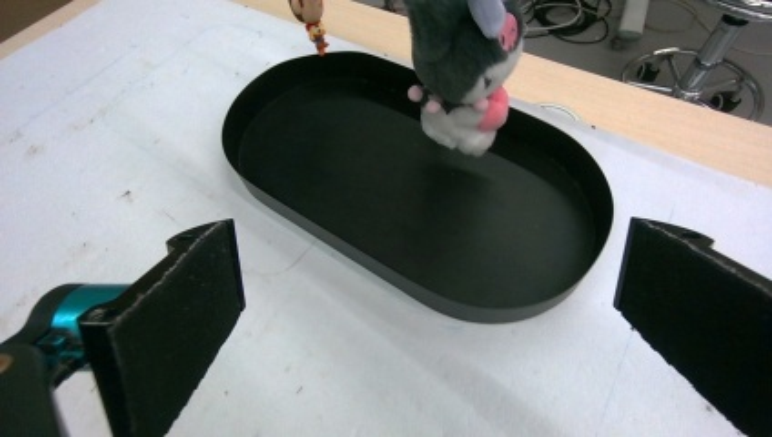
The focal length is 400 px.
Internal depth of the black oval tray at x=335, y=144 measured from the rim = 27 millimetres
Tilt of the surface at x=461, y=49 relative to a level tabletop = 68 deg
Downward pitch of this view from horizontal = 58 deg
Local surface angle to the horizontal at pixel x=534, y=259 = 1 deg
